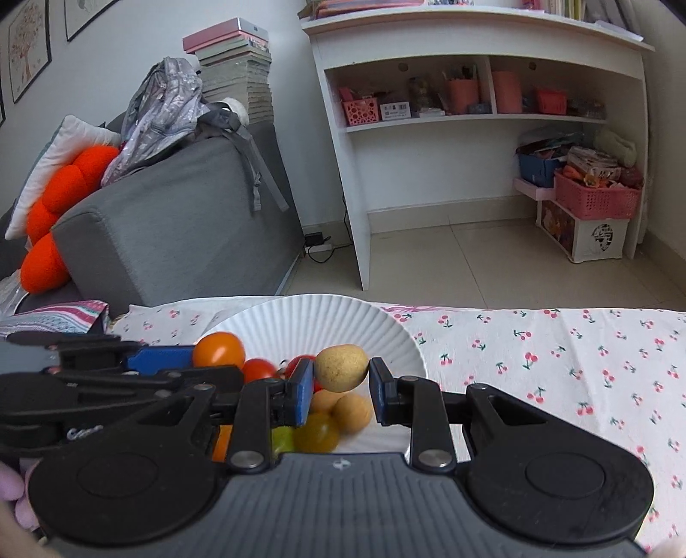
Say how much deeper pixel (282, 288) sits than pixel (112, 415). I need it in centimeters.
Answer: 87.7 cm
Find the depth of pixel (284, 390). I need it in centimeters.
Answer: 10.4 cm
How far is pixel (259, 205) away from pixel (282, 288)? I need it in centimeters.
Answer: 28.4 cm
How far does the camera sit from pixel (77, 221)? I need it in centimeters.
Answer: 35.3 cm
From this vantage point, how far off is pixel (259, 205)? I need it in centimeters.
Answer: 77.4 cm
